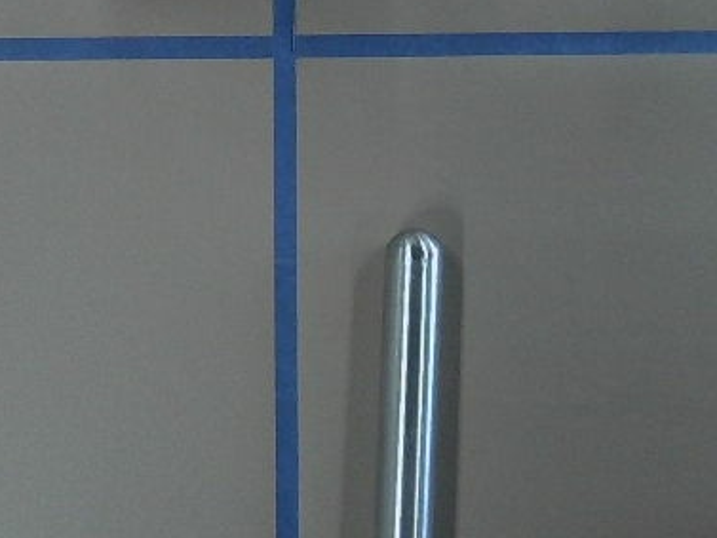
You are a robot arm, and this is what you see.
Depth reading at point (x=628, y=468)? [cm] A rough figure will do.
40 centimetres
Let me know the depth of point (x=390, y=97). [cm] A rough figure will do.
38 centimetres
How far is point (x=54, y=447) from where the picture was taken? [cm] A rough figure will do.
38 centimetres
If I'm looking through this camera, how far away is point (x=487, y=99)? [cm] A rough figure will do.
38 centimetres
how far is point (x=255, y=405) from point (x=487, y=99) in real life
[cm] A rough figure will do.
17 centimetres
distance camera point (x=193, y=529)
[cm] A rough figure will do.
39 centimetres
